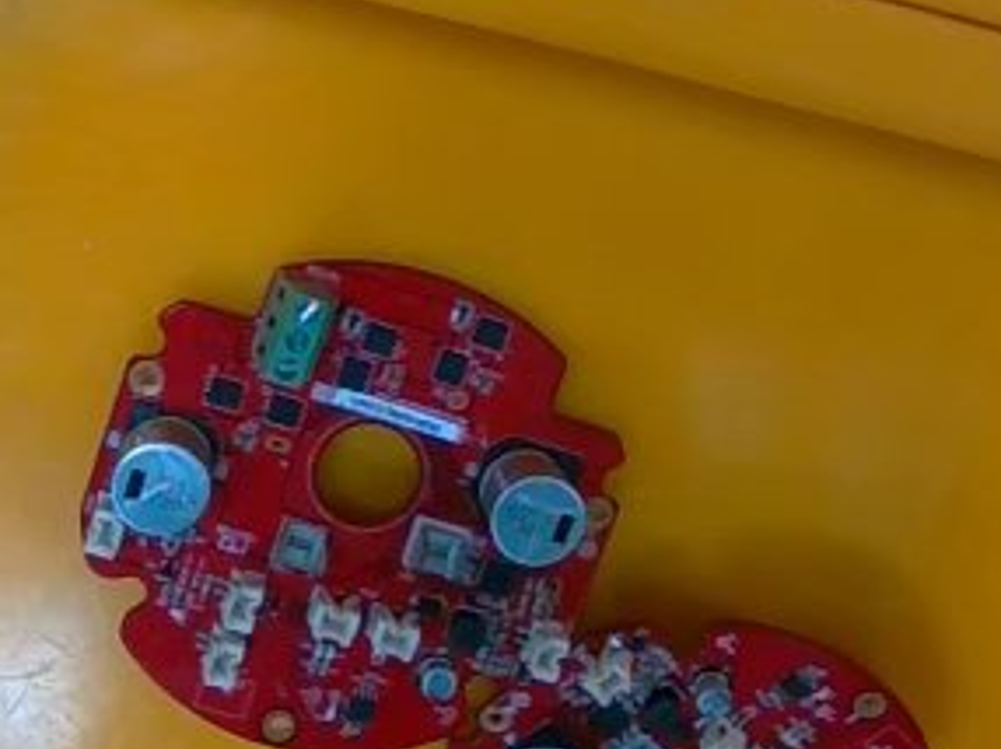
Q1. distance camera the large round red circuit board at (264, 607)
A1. Around 24.5 centimetres

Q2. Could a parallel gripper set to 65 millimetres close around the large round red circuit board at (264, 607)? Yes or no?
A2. No

